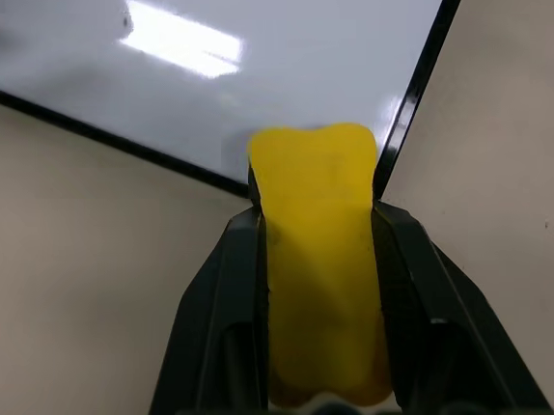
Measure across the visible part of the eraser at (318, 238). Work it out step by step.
Physical span: about 6.1 cm
Endpoints: (311, 129), (329, 392)
Span in pixels = sqrt((329 - 311)^2 + (392 - 129)^2) = 264 px
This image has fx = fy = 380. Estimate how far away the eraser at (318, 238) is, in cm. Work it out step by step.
Depth = focal length * physical span / span in pixels = 380 * 6.1 / 264 = 8.8 cm
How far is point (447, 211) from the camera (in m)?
0.13
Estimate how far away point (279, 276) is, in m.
0.08
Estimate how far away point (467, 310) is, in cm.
6.3
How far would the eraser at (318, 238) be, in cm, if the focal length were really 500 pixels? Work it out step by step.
Depth = focal length * physical span / span in pixels = 500 * 6.1 / 264 = 11.6 cm
